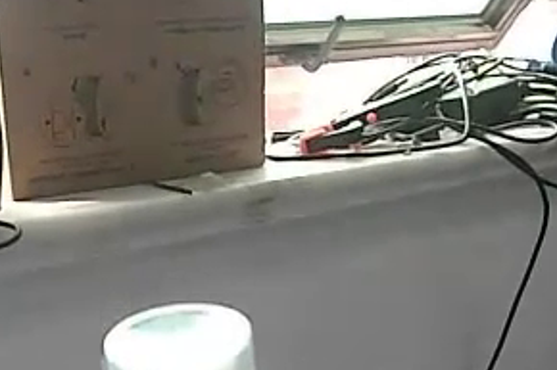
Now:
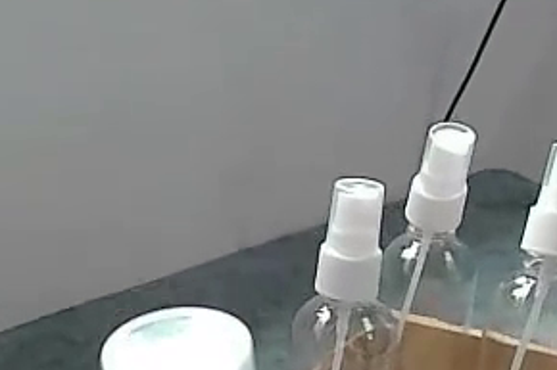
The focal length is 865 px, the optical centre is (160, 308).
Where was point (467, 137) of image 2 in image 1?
out of view
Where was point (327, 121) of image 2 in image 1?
out of view
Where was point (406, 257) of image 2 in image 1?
out of view
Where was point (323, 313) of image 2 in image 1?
out of view
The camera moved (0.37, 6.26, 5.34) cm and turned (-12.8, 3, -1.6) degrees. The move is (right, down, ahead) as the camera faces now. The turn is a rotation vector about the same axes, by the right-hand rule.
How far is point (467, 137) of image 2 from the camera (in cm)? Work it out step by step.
Same point in image 1: out of view, so can't triangulate
Depth: about 33.9 cm
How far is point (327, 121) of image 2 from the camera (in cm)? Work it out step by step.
Same point in image 1: out of view, so can't triangulate
Depth: about 60.7 cm
